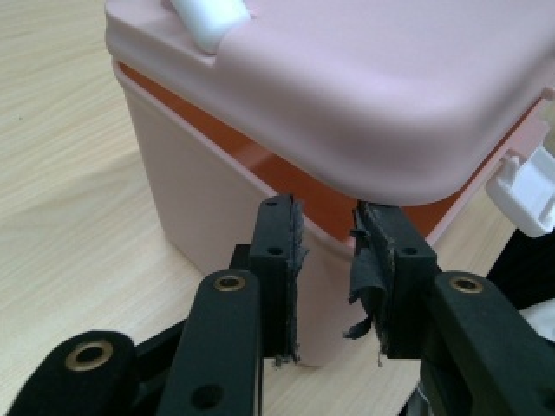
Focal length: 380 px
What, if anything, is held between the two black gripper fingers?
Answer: Nothing is clearly held between them.
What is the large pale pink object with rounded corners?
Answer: It is a plastic storage box with a lid.
How far is it from the surface at column 7, row 318 over to the box @ column 361, row 85?
Answer: 234 mm
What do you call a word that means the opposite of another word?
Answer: An antonym
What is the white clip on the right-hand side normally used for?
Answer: It is normally used to latch the lid shut.
